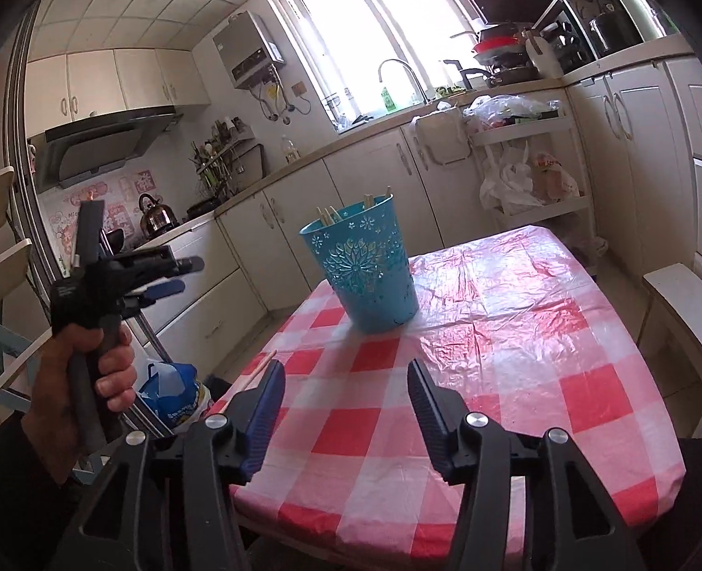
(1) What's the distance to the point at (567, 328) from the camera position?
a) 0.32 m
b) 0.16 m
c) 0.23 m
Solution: c) 0.23 m
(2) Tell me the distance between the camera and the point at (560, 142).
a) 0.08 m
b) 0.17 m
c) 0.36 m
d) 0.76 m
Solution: d) 0.76 m
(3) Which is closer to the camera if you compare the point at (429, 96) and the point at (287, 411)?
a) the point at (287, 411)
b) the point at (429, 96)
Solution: a) the point at (287, 411)
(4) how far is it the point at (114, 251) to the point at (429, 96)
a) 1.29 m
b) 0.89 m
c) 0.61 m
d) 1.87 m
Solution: d) 1.87 m
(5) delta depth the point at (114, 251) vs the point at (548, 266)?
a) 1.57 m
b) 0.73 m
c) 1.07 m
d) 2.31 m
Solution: b) 0.73 m
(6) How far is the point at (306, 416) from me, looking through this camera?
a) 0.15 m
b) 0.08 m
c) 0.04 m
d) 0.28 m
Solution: d) 0.28 m
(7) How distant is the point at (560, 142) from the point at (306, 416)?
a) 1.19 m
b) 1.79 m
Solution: a) 1.19 m
